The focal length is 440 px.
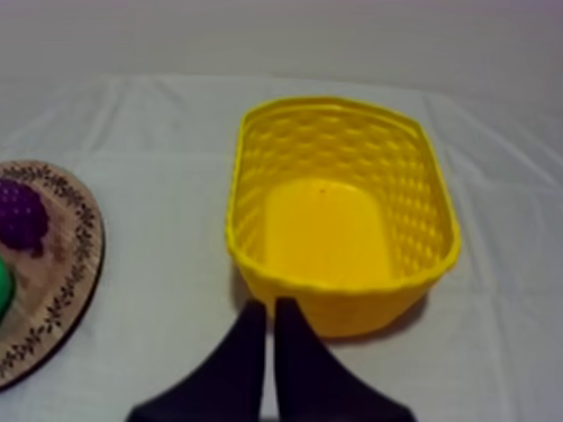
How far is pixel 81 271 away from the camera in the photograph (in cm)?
38.5

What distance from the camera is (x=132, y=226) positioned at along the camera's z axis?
0.438 meters

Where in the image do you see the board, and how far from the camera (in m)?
[67, 303], 0.361 m

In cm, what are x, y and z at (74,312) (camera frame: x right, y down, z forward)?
(-18.6, 9.1, 35.5)

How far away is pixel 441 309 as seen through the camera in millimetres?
390

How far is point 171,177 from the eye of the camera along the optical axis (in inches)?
19.17

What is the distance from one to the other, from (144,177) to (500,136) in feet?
1.625

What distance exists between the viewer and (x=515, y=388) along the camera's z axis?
334 millimetres

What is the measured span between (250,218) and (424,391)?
0.738ft

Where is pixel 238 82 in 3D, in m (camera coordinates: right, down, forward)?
(-0.063, -0.189, 0.623)

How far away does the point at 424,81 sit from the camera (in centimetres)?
63.4

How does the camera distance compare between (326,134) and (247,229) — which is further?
(326,134)

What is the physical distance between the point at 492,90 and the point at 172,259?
557 millimetres

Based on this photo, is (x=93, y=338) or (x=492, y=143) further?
(x=492, y=143)

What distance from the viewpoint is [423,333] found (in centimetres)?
37.3

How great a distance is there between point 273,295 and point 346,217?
179 mm

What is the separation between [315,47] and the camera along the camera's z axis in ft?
1.995

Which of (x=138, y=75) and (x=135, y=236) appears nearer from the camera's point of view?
(x=135, y=236)

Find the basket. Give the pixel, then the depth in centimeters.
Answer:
[347, 303], 29.9 centimeters
